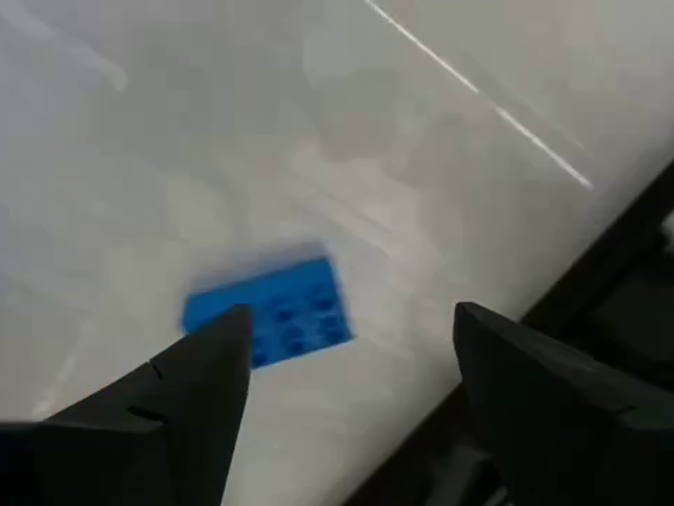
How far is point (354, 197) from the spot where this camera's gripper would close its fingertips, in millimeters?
84

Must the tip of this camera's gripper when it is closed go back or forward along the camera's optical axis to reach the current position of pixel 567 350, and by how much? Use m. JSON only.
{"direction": "back", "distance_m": 0.029}

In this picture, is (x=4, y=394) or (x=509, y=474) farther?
(x=4, y=394)

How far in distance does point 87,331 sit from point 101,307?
0.047 feet

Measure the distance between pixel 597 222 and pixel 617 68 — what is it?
63mm

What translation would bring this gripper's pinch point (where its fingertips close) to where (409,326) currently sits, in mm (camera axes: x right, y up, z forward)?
(27, -17, 104)

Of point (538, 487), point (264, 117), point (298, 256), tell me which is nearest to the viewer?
point (538, 487)

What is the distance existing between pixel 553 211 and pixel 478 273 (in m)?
0.041

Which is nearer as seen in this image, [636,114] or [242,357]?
[242,357]

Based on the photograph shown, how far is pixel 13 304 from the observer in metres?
0.185

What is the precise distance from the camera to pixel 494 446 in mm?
90

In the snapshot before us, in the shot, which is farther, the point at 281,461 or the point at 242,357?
the point at 281,461

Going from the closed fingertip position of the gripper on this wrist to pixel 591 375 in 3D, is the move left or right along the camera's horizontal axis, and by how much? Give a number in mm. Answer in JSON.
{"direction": "right", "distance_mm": 32}

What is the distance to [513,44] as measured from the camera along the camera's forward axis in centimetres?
16.7

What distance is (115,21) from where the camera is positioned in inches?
5.82

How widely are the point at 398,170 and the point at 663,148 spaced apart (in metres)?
0.112

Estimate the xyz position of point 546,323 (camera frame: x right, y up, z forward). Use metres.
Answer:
(0.096, -0.032, 0.211)

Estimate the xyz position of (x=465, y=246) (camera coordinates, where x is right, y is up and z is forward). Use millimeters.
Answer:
(55, 3, 199)

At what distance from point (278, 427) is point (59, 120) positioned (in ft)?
0.555

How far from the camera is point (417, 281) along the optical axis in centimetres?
20.4

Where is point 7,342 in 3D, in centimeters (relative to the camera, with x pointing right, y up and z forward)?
(-14.4, -3.9, 19.3)

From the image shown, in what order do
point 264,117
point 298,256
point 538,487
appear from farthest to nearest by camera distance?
1. point 298,256
2. point 264,117
3. point 538,487

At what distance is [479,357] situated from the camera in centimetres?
9.4

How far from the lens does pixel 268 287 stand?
0.599ft

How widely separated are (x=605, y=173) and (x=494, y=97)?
61 millimetres

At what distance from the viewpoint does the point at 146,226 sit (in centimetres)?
17.8

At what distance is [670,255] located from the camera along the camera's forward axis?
0.192 m
